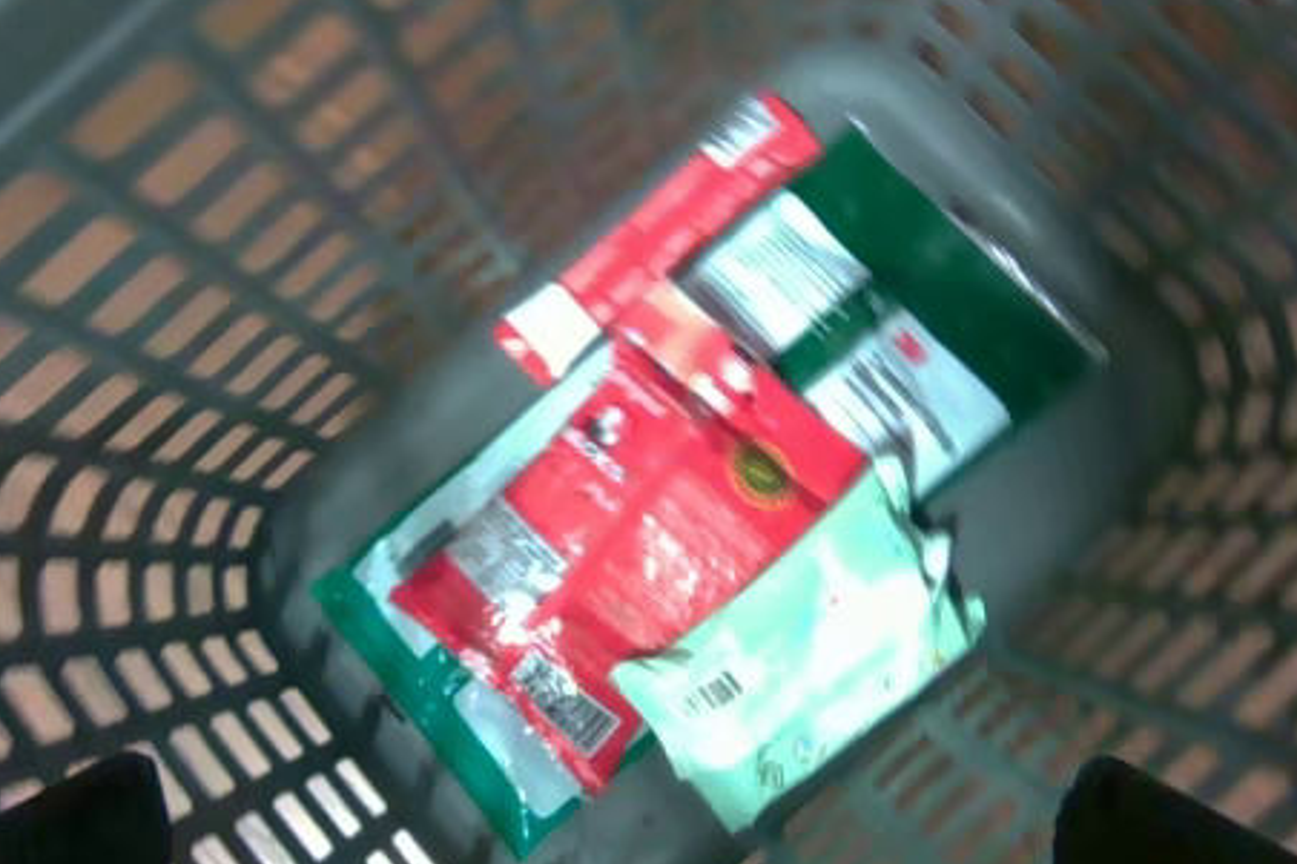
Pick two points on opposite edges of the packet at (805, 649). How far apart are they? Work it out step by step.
Physical size ≈ 13.2 cm
Edges: (669, 758), (945, 538)
Size in the image = sqrt((945 - 669)^2 + (758 - 538)^2) = 353 px
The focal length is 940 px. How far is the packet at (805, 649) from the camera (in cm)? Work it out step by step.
Depth = focal length * physical size / size in the image = 940 * 13.2 / 353 = 35.2 cm
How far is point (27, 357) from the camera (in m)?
0.23
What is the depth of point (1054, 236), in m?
0.37
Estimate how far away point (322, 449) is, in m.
0.38
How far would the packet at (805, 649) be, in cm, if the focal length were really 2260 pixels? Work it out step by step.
Depth = focal length * physical size / size in the image = 2260 * 13.2 / 353 = 84.5 cm
